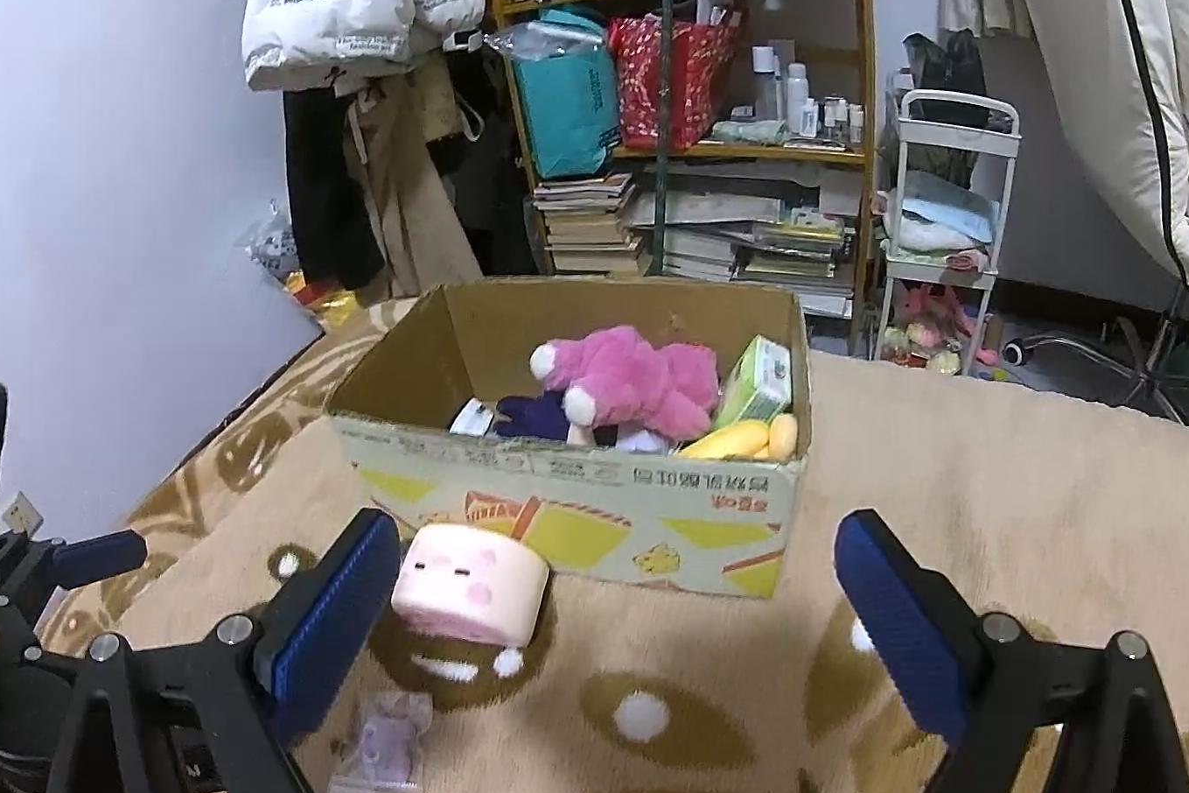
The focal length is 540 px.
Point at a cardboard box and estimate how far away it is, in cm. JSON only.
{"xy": [586, 508], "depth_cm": 24.5}
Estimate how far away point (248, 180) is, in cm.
100.0
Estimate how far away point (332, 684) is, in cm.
6.9
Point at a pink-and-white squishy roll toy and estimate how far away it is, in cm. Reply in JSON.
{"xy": [472, 582], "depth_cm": 24.3}
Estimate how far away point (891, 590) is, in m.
0.079
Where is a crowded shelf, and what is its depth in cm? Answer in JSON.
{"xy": [691, 131], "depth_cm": 92.6}
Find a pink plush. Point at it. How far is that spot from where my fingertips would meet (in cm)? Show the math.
Where the fingertips would meet: pixel (621, 509), depth ~ 12.9 cm
Pink plush: pixel (639, 381), depth ~ 29.3 cm
Forward = object depth - fingertip depth = 29.3 - 12.9 = 16.4 cm
Right of the fingertips ~ 1.1 cm
Down from the fingertips ~ -2.6 cm
Total distance = sqrt(forward**2 + right**2 + down**2) = sqrt(16.4**2 + 1.1**2 + (-2.6)**2) = 16.6 cm
